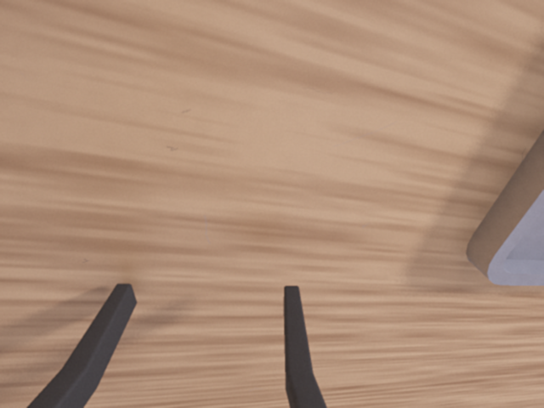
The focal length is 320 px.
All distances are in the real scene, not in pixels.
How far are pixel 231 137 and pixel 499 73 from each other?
0.279 feet

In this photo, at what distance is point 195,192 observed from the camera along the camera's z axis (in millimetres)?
98

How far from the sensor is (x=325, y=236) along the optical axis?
12.0 cm

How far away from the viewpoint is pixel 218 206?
0.337 feet

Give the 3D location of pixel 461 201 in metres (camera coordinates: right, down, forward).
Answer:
(0.074, -0.001, 0.125)

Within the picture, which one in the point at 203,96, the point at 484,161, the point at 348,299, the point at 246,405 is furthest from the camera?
the point at 246,405

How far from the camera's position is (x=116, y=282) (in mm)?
110

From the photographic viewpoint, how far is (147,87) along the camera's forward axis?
0.262 feet

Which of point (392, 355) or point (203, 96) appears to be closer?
point (203, 96)

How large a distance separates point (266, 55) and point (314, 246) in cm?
6.9

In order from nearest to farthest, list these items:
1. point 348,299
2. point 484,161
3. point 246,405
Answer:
point 484,161 → point 348,299 → point 246,405

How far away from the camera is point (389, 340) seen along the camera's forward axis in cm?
17.1

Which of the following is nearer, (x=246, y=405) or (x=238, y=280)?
(x=238, y=280)

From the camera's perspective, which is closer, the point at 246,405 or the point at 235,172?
the point at 235,172

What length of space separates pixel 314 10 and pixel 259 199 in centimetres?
5.5

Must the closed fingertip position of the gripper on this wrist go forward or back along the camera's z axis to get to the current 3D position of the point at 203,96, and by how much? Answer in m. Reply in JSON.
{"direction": "back", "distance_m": 0.026}

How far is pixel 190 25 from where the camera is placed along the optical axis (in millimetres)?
75

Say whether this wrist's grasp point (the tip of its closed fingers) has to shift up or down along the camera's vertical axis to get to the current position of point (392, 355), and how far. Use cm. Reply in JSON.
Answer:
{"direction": "down", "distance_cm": 5.4}

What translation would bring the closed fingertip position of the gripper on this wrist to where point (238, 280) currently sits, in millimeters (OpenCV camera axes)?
(9, -2, 13)

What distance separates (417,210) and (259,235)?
0.203ft

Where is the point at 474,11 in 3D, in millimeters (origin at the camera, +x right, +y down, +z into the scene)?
(55, -53, 87)

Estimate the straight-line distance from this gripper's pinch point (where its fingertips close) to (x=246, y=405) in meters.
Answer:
0.104

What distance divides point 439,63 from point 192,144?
75 mm

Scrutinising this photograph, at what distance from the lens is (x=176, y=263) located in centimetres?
11.2

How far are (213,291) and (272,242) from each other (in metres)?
0.031

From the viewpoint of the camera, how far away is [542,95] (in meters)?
0.107

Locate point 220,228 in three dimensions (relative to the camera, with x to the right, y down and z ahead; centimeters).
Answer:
(-1.7, 0.8, 10.8)
